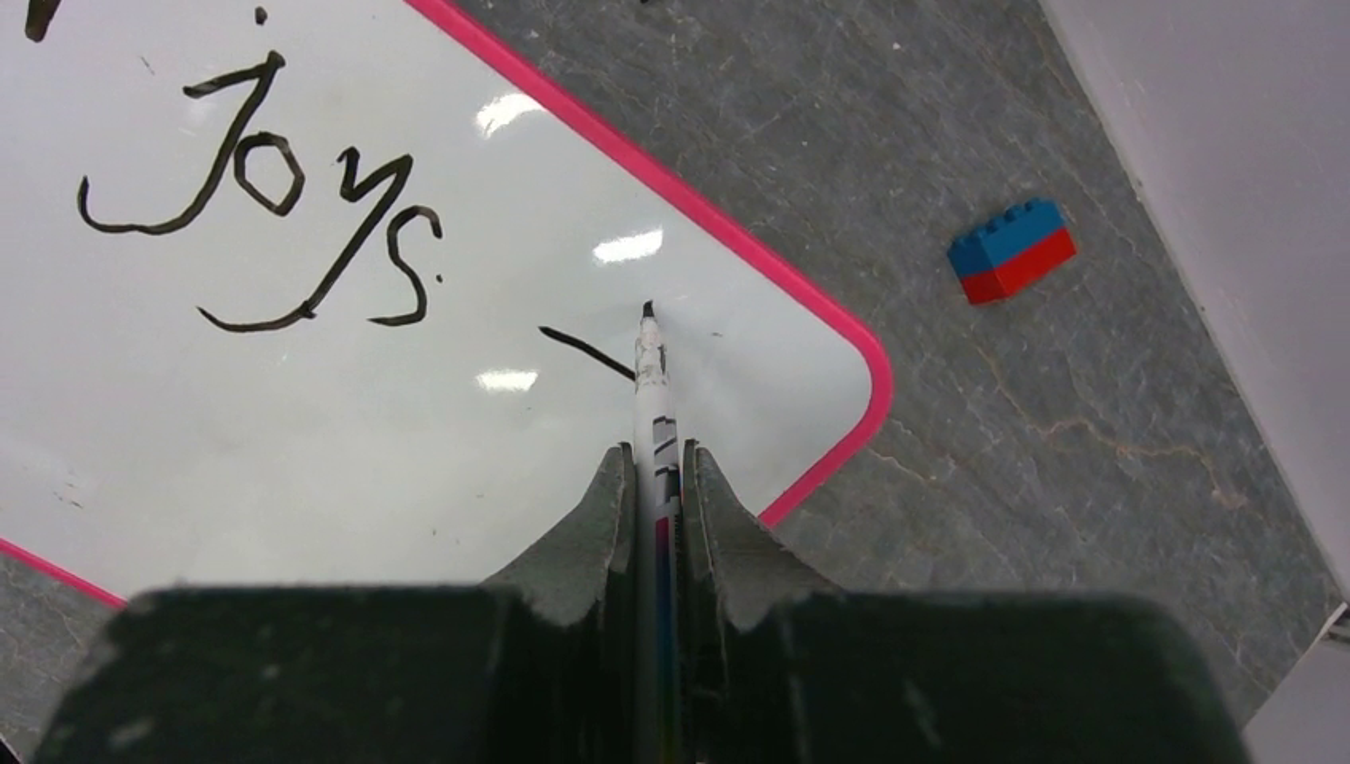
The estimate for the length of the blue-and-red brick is 6.9 cm.
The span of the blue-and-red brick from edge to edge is 4.3 cm.
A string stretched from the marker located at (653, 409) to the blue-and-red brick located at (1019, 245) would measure 35.4 cm.
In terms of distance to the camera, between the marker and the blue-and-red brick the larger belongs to the blue-and-red brick.
